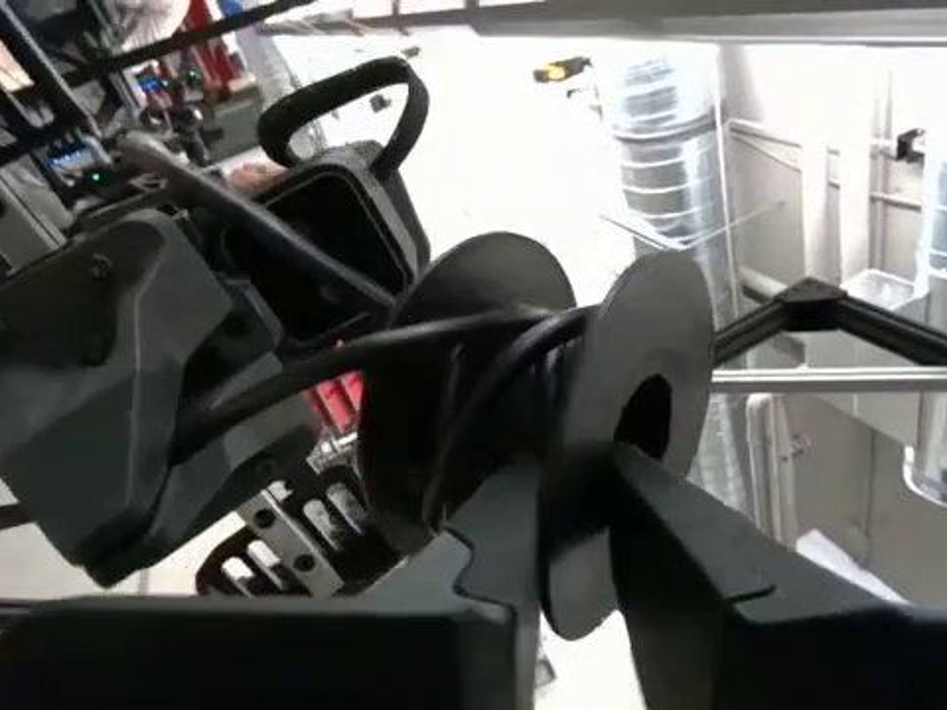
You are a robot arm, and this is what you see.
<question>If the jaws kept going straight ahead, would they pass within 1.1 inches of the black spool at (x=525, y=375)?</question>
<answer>Yes.</answer>
